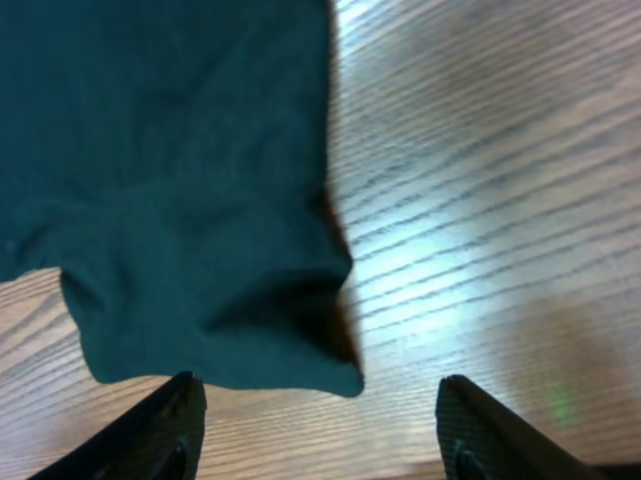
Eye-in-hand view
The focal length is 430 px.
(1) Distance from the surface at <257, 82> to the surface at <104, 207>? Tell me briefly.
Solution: Somewhere around 95 mm.
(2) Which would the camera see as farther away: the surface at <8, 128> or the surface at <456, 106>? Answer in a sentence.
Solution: The surface at <8, 128> is the more distant one.
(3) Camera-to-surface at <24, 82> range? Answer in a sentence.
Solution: That's 173 mm.
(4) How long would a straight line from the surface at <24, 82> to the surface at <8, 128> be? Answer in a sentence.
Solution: The distance is about 25 mm.
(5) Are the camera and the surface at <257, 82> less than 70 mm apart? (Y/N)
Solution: N
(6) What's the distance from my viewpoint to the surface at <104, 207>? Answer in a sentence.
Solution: I'd say 196 mm.
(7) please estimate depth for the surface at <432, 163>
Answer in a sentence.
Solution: It's roughly 166 mm from the lens.
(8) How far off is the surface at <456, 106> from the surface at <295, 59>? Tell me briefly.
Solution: Roughly 59 mm in a straight line.
